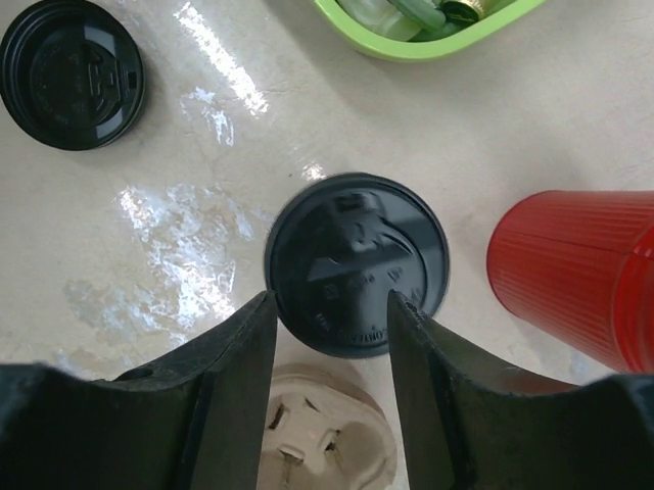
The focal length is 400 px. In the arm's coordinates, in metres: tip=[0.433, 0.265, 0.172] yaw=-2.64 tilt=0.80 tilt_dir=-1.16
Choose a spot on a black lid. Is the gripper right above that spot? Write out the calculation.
Black lid: pixel (358, 237)
Going straight down, the gripper lands at: (325, 286)
Gap right in the picture ≈ 0.014 m
Gap up in the picture ≈ 0.022 m
Picture right, in the arm's axes = (cos(yaw), sin(yaw)) = (cos(-2.64), sin(-2.64)) = (-0.877, -0.481)
Picture up, in the arm's axes = (-sin(yaw), cos(yaw)) = (0.481, -0.877)
Move = gap right · picture right + gap up · picture up = 0.014 · (-0.877, -0.481) + 0.022 · (0.481, -0.877) = (-0.002, -0.026) m
Target = tip + move = (0.433, 0.265) + (-0.002, -0.026) = (0.431, 0.239) m
Distance to move = √((-0.002)² + (-0.026)²) = 0.026 m
Lined up (within 0.02 m)? 0.026 ≥ 0.02, so no
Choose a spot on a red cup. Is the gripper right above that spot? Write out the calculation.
Red cup: pixel (570, 262)
Going straight down, the gripper lands at: (325, 286)
Gap right in the picture ≈ 0.134 m
Gap up in the picture ≈ 0.007 m
Picture right, in the arm's axes = (cos(yaw), sin(yaw)) = (cos(-2.64), sin(-2.64)) = (-0.877, -0.481)
Picture up, in the arm's axes = (-sin(yaw), cos(yaw)) = (0.481, -0.877)
Move = gap right · picture right + gap up · picture up = 0.134 · (-0.877, -0.481) + 0.007 · (0.481, -0.877) = (-0.114, -0.071) m
Target = tip + move = (0.433, 0.265) + (-0.114, -0.071) = (0.319, 0.194) m
Distance to move = √((-0.114)² + (-0.071)²) = 0.134 m
Lined up (within 0.02 m)? 0.134 ≥ 0.02, so no
